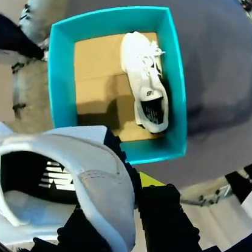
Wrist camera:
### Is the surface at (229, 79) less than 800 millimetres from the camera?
yes

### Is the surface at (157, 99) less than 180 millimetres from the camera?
no

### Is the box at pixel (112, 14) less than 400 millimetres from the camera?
yes

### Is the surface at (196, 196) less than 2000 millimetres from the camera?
yes

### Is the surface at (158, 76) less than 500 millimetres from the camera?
yes

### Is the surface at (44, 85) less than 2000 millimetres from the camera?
yes

